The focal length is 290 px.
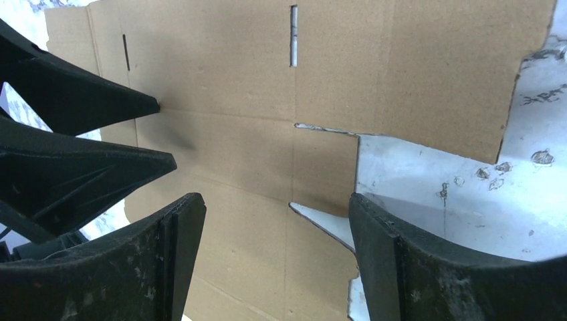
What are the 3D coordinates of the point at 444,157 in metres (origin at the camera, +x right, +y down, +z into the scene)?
(0.068, -0.002, 0.123)

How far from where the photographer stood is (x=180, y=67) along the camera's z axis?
0.702ft

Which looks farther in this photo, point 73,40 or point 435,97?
point 73,40

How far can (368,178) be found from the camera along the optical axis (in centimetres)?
14.6

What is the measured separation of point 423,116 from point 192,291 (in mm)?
249

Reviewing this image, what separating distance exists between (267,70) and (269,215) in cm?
9.1

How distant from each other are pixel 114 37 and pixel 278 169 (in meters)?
0.207

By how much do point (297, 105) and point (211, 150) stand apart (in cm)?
8.2

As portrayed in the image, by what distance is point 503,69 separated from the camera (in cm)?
10.5

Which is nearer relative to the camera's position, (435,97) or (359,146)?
(435,97)

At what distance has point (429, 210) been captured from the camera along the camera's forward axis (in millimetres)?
132

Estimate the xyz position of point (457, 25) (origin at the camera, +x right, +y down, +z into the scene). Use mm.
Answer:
(66, -53, 111)

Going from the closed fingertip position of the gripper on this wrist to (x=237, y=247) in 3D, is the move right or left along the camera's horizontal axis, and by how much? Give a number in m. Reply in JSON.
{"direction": "left", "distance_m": 0.031}

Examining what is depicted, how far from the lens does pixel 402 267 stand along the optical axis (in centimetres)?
8.0

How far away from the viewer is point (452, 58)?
0.113 m

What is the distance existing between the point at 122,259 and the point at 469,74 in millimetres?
134

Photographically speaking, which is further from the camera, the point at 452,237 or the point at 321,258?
the point at 321,258

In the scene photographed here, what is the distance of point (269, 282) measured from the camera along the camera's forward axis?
8.07 inches

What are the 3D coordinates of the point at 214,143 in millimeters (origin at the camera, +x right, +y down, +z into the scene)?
(-50, -13, 208)

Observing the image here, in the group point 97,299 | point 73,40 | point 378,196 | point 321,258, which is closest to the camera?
point 97,299

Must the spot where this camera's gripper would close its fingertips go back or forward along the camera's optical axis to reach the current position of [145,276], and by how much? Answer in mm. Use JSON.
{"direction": "back", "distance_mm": 61}

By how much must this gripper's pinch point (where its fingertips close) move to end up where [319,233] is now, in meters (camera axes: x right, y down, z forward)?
(0.025, 0.023, 0.021)

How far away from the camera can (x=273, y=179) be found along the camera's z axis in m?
0.183

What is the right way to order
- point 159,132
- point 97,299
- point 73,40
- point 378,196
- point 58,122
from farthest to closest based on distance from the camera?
point 73,40 → point 159,132 → point 58,122 → point 378,196 → point 97,299

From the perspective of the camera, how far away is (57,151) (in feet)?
0.461

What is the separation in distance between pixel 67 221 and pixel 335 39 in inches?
7.20

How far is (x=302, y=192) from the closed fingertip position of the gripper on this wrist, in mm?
27
